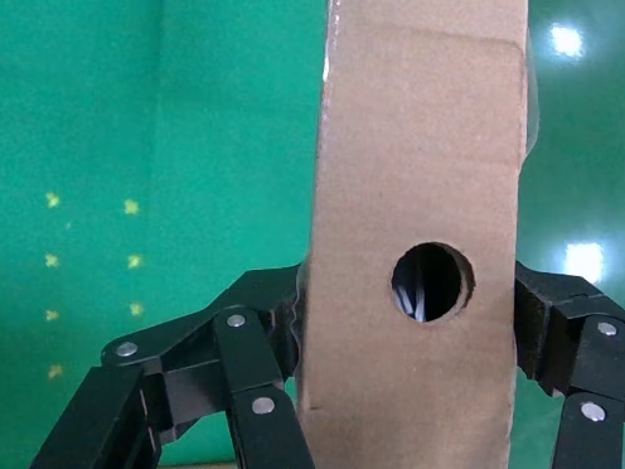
[request] The spot at pixel [296, 46] is less than 0.4 meters from camera, true? (Y/N)
[reply] N
[request] How much is the distance from the spot at pixel [101, 17] to the spot at pixel [98, 284]? I need it in m. A rough figure will do.
[reply] About 0.29 meters
[request] Okay, the spot at pixel [558, 173] versus the spot at pixel [98, 284]: which one's closer to the camera?
[reply] The spot at pixel [98, 284]
